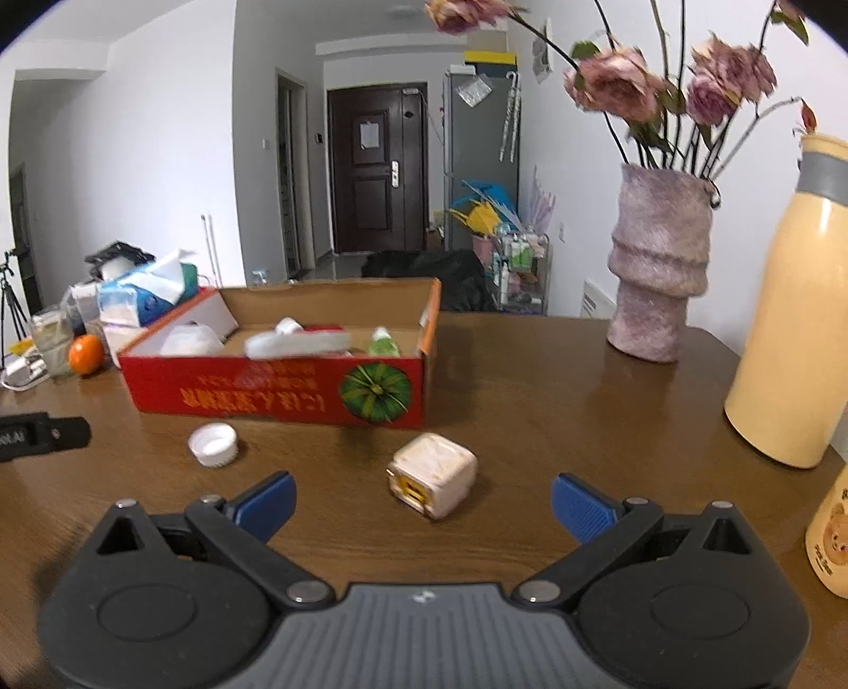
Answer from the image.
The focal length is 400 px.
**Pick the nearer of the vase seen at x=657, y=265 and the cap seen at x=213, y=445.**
The cap.

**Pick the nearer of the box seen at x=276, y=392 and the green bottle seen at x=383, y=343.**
The box.

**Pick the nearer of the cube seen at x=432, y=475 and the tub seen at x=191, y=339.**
The cube.

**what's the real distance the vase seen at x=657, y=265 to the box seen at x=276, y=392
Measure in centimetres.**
Roughly 42.4 cm.

